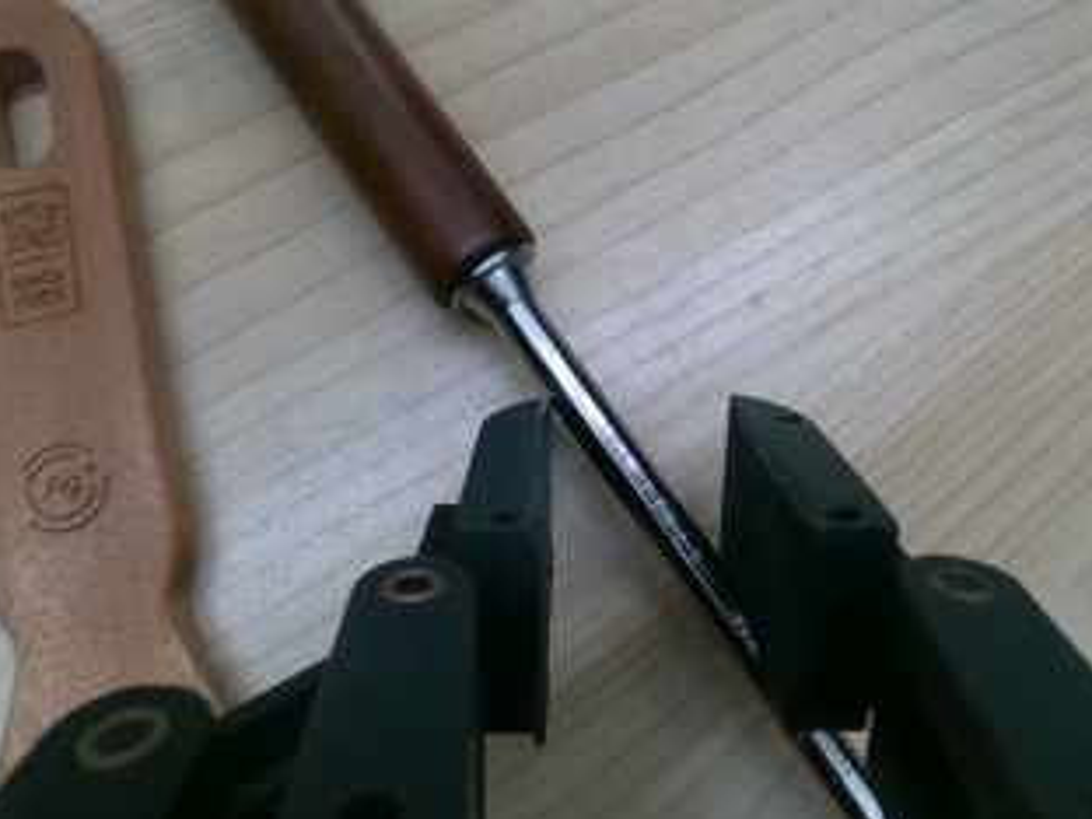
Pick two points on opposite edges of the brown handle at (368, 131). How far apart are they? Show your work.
Actual size ≈ 1.6 cm
Edge pixels: (338, 154), (426, 90)
Size in the image = √((426 − 338)² + (154 − 90)²) = 109 px
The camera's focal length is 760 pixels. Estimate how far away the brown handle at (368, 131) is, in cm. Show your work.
Depth = focal length × actual size ÷ size in the image = 760 × 1.6 ÷ 109 = 11.2 cm
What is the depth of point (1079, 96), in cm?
13.6
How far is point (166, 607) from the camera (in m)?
0.099
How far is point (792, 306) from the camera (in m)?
0.123
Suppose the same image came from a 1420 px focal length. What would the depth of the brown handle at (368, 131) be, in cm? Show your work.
Depth = focal length × actual size ÷ size in the image = 1420 × 1.6 ÷ 109 = 20.8 cm
